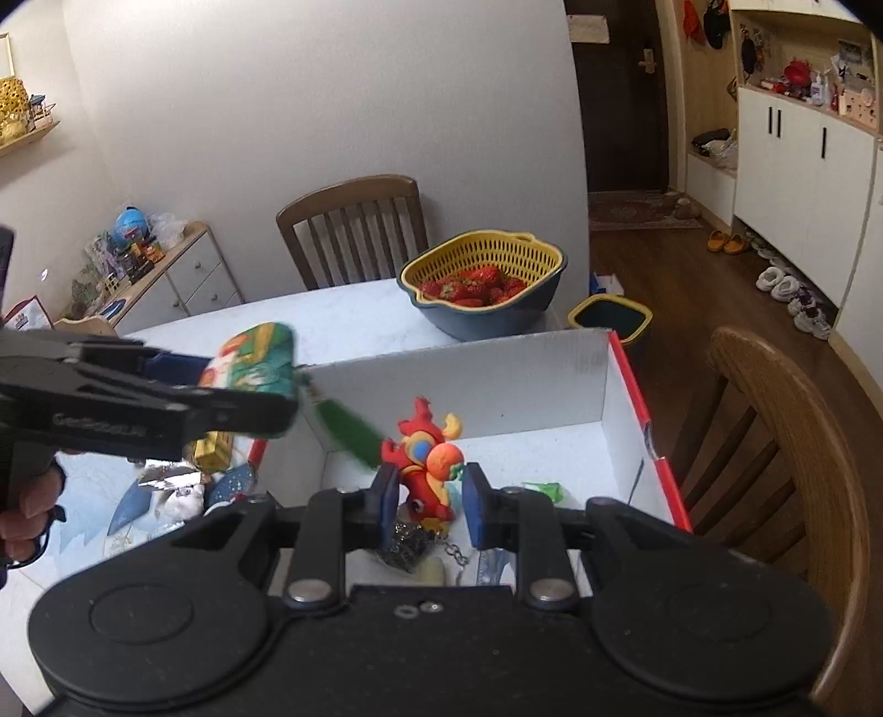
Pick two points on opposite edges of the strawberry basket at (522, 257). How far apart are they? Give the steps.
True size ~ 17.0 cm
Edge pixels: (408, 294), (560, 273)
Size in the image = sqrt((560 - 408)**2 + (294 - 273)**2) = 153 px
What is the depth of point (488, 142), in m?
1.083
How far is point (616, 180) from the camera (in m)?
2.504
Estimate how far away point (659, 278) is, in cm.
178.0
